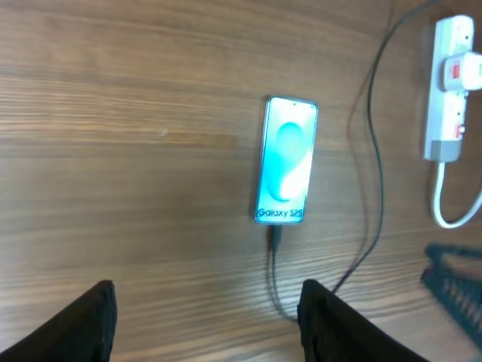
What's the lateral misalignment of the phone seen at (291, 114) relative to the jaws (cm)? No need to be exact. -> Maybe 9 cm right.
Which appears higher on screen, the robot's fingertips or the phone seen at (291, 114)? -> In the camera image, the phone seen at (291, 114) appears higher than the robot's fingertips.
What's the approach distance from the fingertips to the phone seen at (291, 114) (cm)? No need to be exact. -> 30 cm along the approach axis.
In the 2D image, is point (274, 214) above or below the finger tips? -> Point (274, 214) appears above the finger tips in the 2D image.
